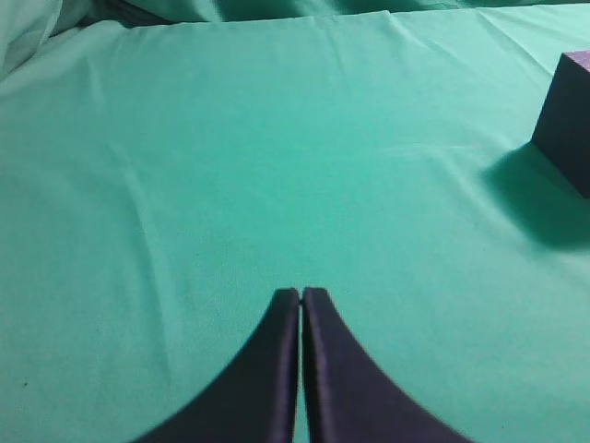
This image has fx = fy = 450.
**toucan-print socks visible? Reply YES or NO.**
NO

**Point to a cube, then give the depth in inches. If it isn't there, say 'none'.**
x=568, y=116, 13.4 in

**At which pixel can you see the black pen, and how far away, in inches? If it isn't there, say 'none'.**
none

